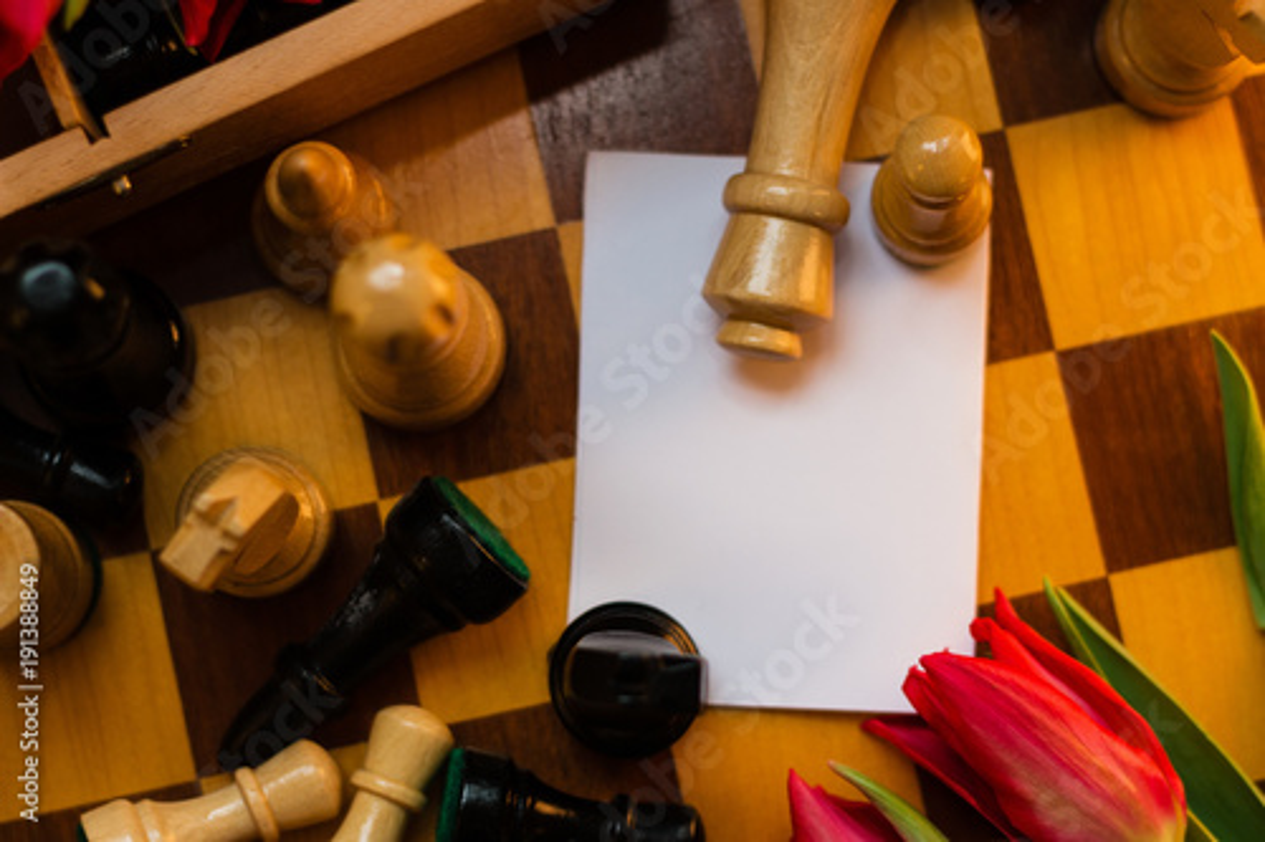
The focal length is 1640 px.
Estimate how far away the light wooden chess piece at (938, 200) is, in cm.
33.6
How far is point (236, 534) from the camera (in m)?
0.317
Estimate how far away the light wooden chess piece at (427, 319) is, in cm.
30.3
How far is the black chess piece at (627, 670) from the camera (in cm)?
33.0
